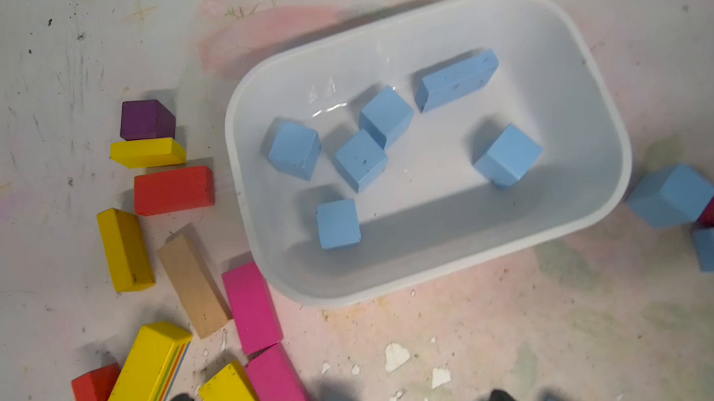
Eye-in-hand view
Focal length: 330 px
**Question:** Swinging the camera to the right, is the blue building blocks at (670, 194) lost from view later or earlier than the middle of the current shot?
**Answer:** Later

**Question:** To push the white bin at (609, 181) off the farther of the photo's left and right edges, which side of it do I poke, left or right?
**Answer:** Right

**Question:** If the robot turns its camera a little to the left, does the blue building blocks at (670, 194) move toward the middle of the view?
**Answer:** No

